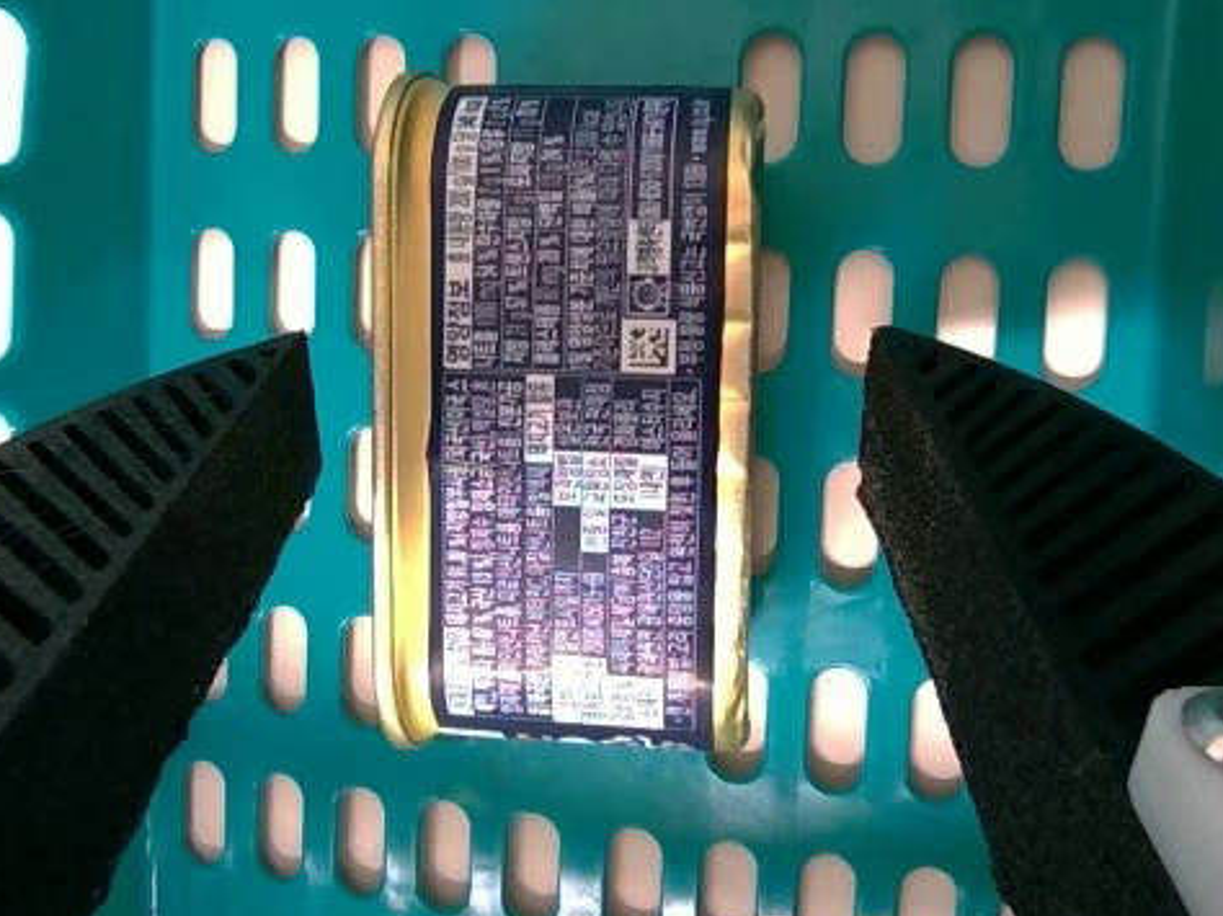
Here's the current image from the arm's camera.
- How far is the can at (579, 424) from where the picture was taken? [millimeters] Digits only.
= 131
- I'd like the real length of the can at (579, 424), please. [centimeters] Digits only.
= 8.8
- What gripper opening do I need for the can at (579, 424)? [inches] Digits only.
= 2.0
